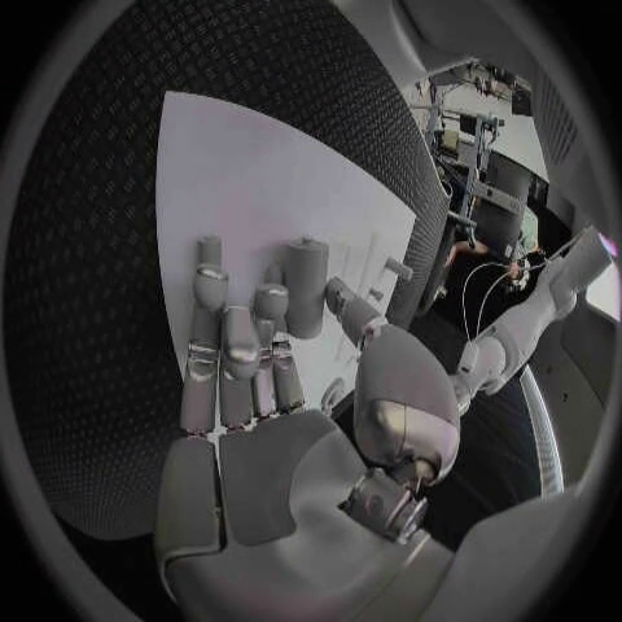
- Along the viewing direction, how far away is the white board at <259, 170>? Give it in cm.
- 9.8 centimeters
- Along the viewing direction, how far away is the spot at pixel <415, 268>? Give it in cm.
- 42.7 centimeters
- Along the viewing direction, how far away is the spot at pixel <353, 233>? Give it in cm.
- 18.2 centimeters
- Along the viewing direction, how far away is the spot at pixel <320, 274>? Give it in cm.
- 12.7 centimeters
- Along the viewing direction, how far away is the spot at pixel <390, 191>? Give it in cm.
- 20.7 centimeters
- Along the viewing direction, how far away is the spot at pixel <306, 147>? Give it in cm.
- 11.0 centimeters
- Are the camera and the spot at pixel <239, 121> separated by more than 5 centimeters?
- Yep
